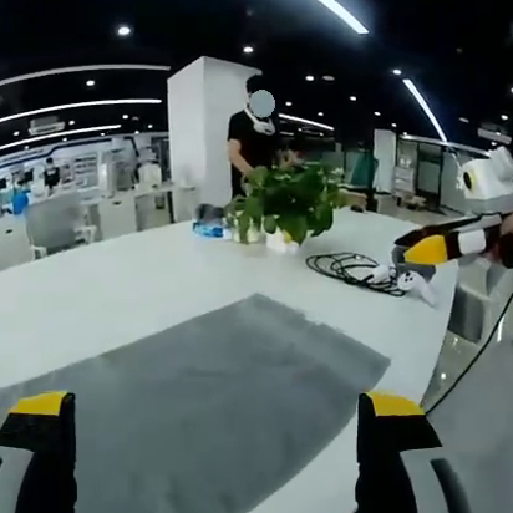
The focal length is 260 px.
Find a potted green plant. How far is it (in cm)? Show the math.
Location: (288, 203)
Opposite edges: (282, 166), (287, 245)
Apparent size = sqrt((287 - 282)^2 + (245 - 166)^2) = 79 px
Real size ≈ 24.4 cm
Depth = focal length * real size / apparent size = 260 * 24.4 / 79 = 80.3 cm
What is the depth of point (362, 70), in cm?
264.0
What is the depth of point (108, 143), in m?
5.43
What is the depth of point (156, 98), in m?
4.44
